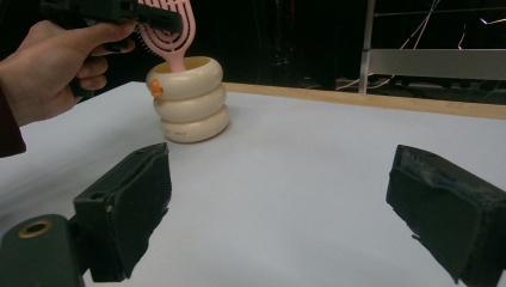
If the camera pans steadily, which direction, left or right, makes the pink plastic hairbrush drop out of view soonest?

Right

Suppose you stand behind the camera facing the same way. Which shoulder, right or left, is the pink plastic hairbrush farther from?

Right

